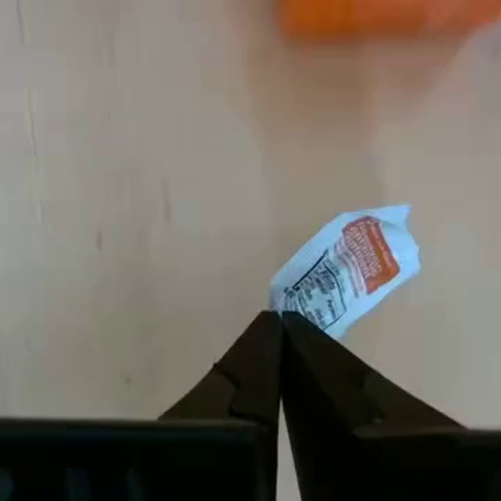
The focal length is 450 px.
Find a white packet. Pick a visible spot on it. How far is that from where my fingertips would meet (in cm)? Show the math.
Where the fingertips would meet: at (268, 334), depth ≈ 11.0 cm
White packet: at (356, 259), depth ≈ 11.5 cm
Ahead = object depth − fingertip depth = 11.5 − 11.0 = 0.5 cm
Right of the fingertips ≈ 2.3 cm
Down from the fingertips ≈ -1.8 cm
Total distance = √(ahead² + right² + down²) = √(0.5² + 2.3² + (-1.8)²) = 3.0 cm
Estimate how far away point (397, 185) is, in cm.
17.1
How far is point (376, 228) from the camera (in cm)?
11.7
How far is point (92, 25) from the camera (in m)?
0.150
